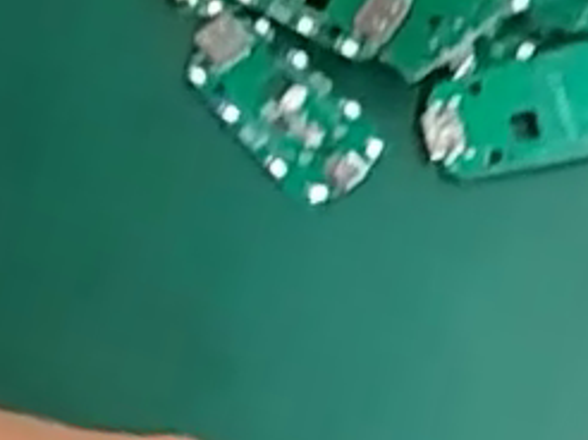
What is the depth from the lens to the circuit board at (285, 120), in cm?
38.6
